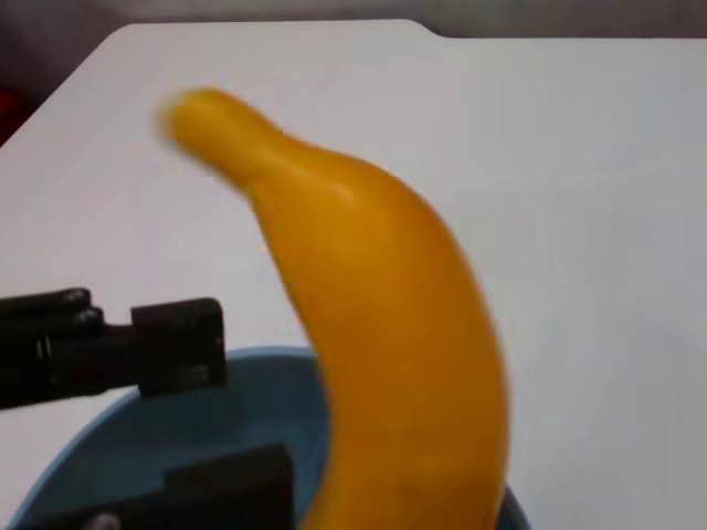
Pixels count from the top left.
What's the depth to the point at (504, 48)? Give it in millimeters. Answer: 465
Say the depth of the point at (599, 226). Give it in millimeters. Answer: 348
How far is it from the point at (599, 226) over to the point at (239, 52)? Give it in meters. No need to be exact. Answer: 0.36
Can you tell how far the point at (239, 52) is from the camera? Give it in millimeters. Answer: 578
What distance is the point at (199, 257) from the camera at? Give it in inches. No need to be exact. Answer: 16
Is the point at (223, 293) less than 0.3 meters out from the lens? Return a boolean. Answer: false
